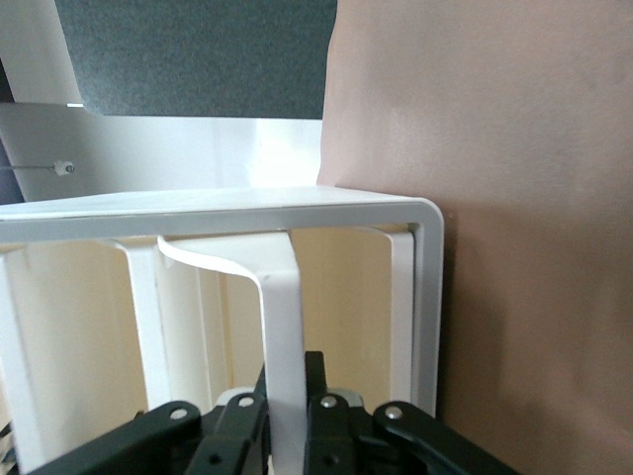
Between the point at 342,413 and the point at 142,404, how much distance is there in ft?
0.685

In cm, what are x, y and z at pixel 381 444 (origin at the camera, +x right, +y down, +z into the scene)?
(1.7, 5.7, 10.6)

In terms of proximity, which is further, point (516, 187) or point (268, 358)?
point (516, 187)

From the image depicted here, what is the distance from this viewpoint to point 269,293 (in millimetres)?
122

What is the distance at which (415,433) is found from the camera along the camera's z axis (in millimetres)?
103

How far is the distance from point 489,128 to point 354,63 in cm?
27.7

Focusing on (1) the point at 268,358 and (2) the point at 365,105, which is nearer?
(1) the point at 268,358

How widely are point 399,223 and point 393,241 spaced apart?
0.013 metres

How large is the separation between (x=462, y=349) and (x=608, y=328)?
0.092 metres

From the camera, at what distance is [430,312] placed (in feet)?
0.691

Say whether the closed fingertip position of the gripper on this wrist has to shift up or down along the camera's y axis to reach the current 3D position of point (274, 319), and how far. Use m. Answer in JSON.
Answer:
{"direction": "up", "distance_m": 0.037}

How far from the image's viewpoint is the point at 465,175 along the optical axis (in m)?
0.194

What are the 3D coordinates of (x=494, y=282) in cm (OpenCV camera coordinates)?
(7.8, 1.8, 17.2)

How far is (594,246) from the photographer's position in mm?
118

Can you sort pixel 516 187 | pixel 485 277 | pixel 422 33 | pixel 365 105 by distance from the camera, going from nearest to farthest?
pixel 516 187
pixel 485 277
pixel 422 33
pixel 365 105

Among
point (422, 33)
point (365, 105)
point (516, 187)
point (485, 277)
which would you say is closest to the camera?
point (516, 187)

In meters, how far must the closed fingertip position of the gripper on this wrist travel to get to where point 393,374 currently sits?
0.077

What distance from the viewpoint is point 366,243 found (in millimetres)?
241

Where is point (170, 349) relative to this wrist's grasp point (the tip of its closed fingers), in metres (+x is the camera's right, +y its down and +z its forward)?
(-0.069, -0.005, 0.038)

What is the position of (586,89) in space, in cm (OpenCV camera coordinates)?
(8.5, -4.8, 12.1)

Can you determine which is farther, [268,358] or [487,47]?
[487,47]

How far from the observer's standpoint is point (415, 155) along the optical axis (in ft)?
0.839

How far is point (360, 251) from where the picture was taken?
9.86 inches

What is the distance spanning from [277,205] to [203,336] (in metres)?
0.108

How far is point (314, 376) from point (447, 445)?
0.177ft

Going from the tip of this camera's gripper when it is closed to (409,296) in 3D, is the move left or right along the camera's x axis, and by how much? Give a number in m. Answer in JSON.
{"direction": "right", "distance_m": 0.060}

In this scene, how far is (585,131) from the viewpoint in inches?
4.76
